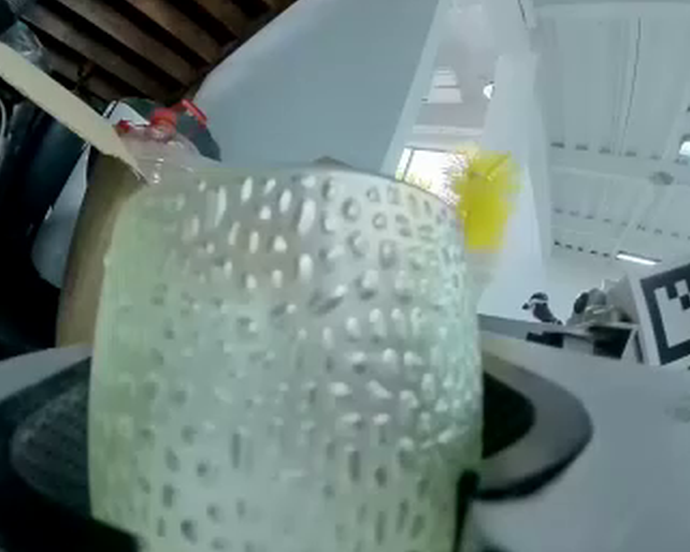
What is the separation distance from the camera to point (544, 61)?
5.340ft

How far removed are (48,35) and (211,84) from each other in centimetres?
114.1

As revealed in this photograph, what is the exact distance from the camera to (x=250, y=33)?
1.437 meters

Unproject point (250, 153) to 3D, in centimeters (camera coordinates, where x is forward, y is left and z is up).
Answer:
(138.4, 43.3, 56.1)

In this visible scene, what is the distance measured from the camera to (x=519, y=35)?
1.420 m

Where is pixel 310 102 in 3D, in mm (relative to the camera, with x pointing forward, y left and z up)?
(1255, 130, 743)

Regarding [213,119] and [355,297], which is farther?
[213,119]

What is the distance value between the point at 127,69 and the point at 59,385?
232.6 cm

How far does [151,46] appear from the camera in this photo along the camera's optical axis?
1400 mm

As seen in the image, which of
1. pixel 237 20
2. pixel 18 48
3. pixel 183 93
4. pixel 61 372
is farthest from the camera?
pixel 183 93

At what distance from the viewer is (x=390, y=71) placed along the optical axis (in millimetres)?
1069

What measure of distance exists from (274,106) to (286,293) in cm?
157.9

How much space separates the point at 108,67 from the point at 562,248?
5041 millimetres

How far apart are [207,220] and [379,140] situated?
1094 millimetres

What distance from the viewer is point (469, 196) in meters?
0.244

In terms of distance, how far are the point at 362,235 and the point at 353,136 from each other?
3.788ft

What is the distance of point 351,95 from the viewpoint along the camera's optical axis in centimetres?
114.6

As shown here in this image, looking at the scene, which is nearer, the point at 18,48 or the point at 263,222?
the point at 263,222

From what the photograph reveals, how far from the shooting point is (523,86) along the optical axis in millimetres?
1555

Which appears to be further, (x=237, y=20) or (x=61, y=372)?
(x=237, y=20)

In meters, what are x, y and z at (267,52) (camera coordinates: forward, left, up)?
(1.511, 0.409, 1.262)

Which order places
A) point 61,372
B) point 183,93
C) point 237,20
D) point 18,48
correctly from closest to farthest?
1. point 61,372
2. point 18,48
3. point 237,20
4. point 183,93

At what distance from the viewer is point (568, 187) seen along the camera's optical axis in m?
2.843
